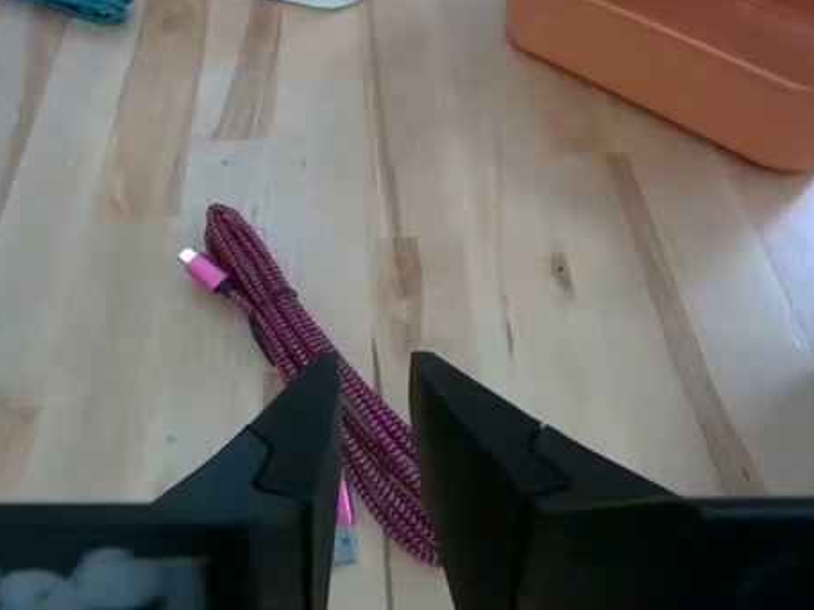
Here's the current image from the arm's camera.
Counting only the direction the gripper points, the orange bin at (686, 16) is ahead of the jaw tips by 27.7 cm.
From the hand's current position, the orange bin at (686, 16) is to the right.
From the hand camera's perspective, the orange bin at (686, 16) is offset from the gripper centerline by 8.5 cm up.
